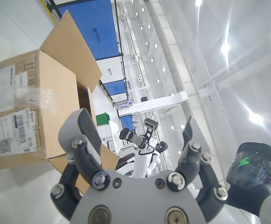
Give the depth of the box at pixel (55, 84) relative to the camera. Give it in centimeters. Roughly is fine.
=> 23 cm
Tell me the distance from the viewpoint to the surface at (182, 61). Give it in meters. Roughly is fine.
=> 4.89 m
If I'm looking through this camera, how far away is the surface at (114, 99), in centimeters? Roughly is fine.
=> 590 cm
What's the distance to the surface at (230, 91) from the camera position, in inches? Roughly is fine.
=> 139 in
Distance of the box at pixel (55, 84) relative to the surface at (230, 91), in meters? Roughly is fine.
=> 4.90 m
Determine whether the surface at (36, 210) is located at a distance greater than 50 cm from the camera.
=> Nope
